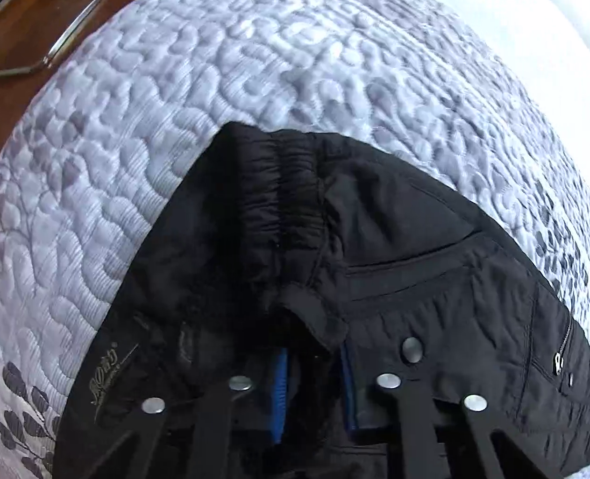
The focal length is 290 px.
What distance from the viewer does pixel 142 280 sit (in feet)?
0.39

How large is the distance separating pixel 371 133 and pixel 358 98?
0.03 m

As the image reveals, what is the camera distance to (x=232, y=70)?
163mm

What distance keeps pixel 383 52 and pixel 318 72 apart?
0.230 feet

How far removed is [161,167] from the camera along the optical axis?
0.472 feet

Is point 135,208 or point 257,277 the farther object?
point 135,208

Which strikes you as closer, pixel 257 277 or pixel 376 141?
pixel 257 277

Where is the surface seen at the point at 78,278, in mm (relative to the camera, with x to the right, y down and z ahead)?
(-119, 20, 124)

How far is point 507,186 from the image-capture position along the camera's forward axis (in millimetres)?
201

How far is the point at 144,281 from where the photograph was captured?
119 mm

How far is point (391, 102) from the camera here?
0.19m

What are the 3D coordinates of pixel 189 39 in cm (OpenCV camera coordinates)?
(-7.8, -14.5, 16.1)

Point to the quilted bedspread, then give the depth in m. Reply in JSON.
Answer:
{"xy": [220, 53], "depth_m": 0.164}

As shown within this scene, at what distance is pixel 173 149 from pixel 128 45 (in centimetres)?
11.1

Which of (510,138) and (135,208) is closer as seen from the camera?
(135,208)

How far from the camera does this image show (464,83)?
212 mm

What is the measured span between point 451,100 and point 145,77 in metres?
0.24

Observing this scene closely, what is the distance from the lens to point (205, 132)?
6.00 inches
